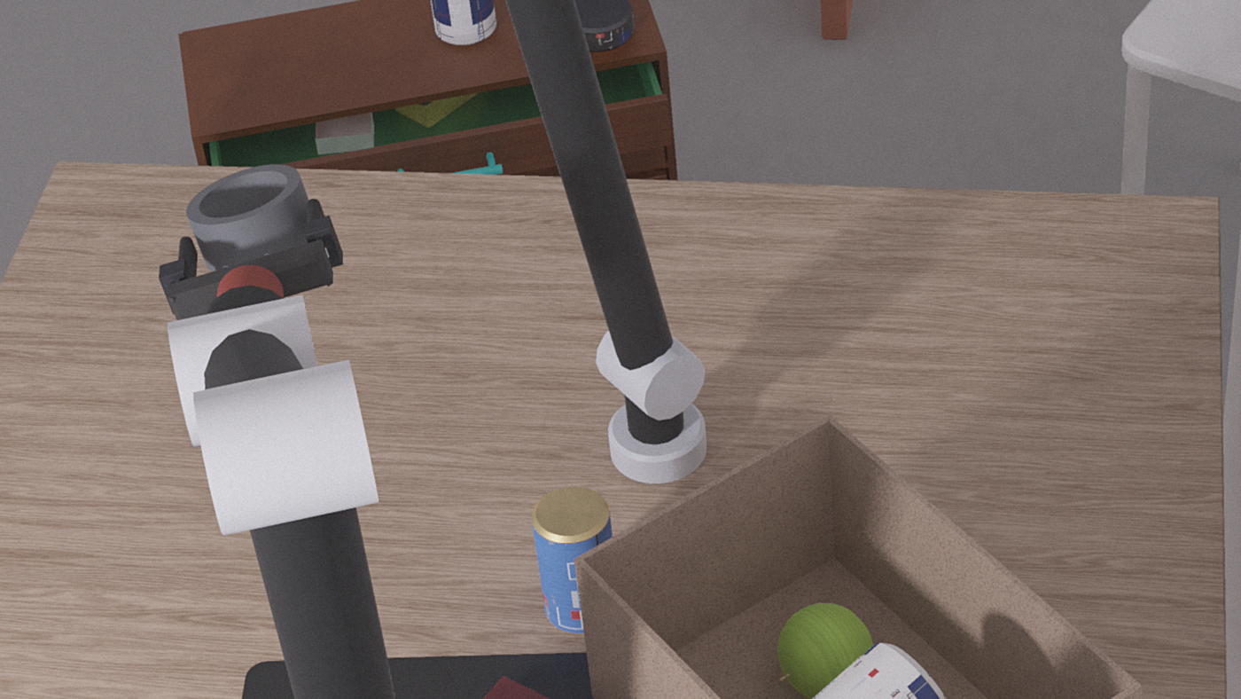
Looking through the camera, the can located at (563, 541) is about 2.32m away.
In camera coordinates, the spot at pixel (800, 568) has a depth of 2.41m.
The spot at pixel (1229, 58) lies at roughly 3.22m from the camera.
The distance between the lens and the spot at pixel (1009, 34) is 4.05m.
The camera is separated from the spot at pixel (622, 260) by 2.34m.
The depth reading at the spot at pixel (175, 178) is 2.91m.
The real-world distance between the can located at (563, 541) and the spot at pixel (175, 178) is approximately 0.80m.
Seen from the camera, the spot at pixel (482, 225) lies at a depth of 2.81m.
